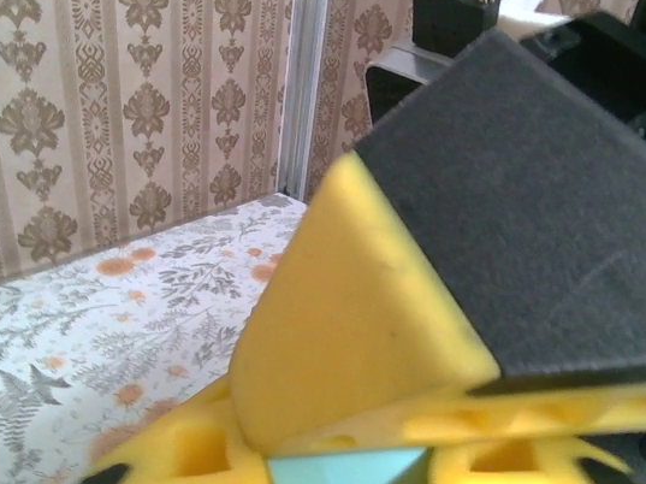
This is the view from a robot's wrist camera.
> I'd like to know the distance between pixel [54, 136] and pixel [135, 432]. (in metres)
0.355 metres
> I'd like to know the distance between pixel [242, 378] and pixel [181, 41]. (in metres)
0.648 metres
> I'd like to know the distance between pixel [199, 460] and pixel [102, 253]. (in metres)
0.591 metres
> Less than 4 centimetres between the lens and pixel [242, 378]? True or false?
false
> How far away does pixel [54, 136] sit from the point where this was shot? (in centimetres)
54.4 centimetres
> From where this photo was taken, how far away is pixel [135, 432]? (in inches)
14.9 inches
